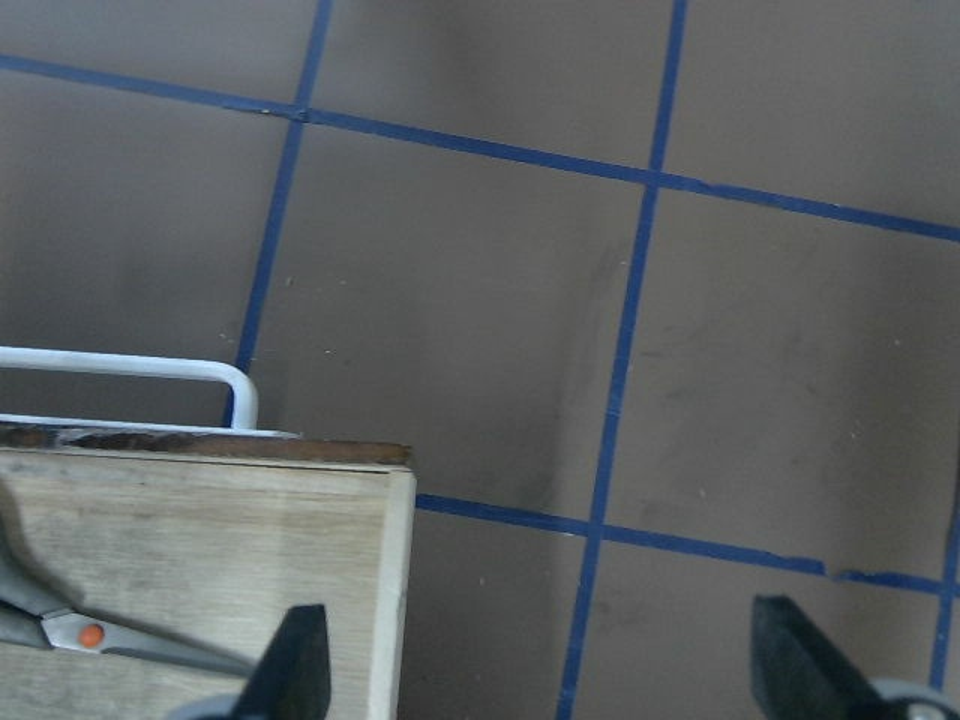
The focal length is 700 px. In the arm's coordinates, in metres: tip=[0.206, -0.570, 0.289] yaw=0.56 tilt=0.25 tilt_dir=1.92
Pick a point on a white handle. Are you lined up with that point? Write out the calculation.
White handle: pixel (24, 359)
Going straight down, the gripper lands at: (484, 515)
Gap right in the picture ≈ -0.207 m
Gap up in the picture ≈ 0.084 m
Picture right, in the arm's axes = (cos(yaw), sin(yaw)) = (cos(0.56), sin(0.56)) = (0.847, 0.531)
Picture up, in the arm's axes = (-sin(yaw), cos(yaw)) = (-0.531, 0.847)
Move = gap right * picture right + gap up * picture up = -0.207 * (0.847, 0.531) + 0.084 * (-0.531, 0.847) = (-0.220, -0.039) m
Target = tip + move = (0.206, -0.570) + (-0.220, -0.039) = (-0.014, -0.609) m
Distance to move = sqrt((-0.220)^2 + (-0.039)^2) = 0.223 m
Lined up (within 0.02 m)? 0.223 >= 0.02, so no
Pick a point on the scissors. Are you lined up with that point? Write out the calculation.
Scissors: pixel (41, 621)
Going straight down, the gripper lands at: (484, 515)
Gap right in the picture ≈ -0.209 m
Gap up in the picture ≈ -0.034 m
Picture right, in the arm's axes = (cos(yaw), sin(yaw)) = (cos(0.56), sin(0.56)) = (0.847, 0.531)
Picture up, in the arm's axes = (-sin(yaw), cos(yaw)) = (-0.531, 0.847)
Move = gap right * picture right + gap up * picture up = -0.209 * (0.847, 0.531) + (-0.034) * (-0.531, 0.847) = (-0.159, -0.140) m
Target = tip + move = (0.206, -0.570) + (-0.159, -0.140) = (0.047, -0.710) m
Distance to move = sqrt((-0.159)^2 + (-0.140)^2) = 0.212 m
Lined up (within 0.02 m)? 0.212 >= 0.02, so no
